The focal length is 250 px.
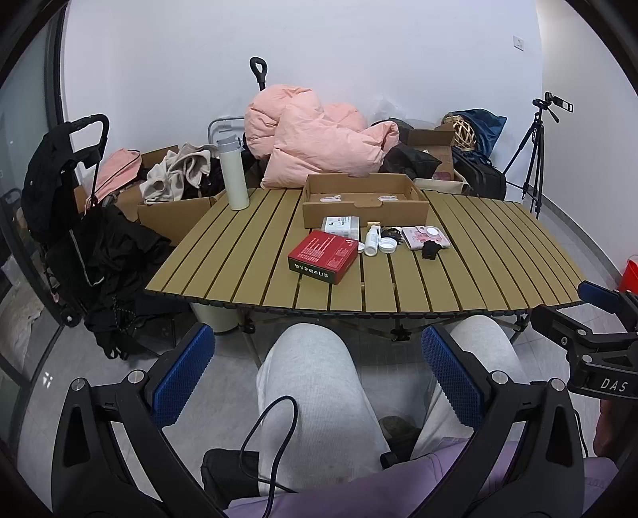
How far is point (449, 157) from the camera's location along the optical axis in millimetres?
859

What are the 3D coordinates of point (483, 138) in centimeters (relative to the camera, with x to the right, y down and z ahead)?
(82.9, -57.0, 91.2)

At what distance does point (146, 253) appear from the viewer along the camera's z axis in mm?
713

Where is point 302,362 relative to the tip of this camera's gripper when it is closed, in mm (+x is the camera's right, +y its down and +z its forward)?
(-18, 105, 161)

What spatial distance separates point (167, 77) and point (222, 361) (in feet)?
5.08

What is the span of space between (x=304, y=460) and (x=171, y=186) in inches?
38.65

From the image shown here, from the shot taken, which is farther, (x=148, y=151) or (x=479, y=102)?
(x=148, y=151)

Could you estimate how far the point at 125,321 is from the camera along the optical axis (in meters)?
0.61

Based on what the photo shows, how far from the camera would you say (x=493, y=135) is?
2.942 feet

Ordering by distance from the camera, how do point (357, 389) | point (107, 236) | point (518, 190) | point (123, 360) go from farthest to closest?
1. point (518, 190)
2. point (123, 360)
3. point (107, 236)
4. point (357, 389)

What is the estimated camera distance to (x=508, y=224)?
587mm

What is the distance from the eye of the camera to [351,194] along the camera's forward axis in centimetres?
73.8

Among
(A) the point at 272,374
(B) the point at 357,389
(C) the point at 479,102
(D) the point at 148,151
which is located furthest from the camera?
(D) the point at 148,151

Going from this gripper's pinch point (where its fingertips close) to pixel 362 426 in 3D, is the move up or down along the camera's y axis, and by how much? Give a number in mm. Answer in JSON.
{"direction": "down", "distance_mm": 160}

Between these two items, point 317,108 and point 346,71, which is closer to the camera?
point 317,108

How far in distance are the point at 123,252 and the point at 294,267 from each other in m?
0.64

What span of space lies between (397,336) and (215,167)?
86.6 cm

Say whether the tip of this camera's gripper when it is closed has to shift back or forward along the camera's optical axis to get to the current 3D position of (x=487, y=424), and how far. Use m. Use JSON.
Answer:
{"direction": "back", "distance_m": 0.089}

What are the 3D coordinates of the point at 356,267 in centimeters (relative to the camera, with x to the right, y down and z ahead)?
(7.8, 2.8, 47.6)

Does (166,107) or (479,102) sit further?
(166,107)

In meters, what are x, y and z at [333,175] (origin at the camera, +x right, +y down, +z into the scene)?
(0.051, -0.238, 0.722)

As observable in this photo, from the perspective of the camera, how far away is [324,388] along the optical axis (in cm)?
25.7

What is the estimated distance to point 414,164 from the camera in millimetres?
759

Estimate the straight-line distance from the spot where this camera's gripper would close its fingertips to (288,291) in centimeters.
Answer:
30.9

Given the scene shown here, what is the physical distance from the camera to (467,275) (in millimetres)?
434

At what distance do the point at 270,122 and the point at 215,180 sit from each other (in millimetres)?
307

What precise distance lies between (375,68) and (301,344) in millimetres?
1260
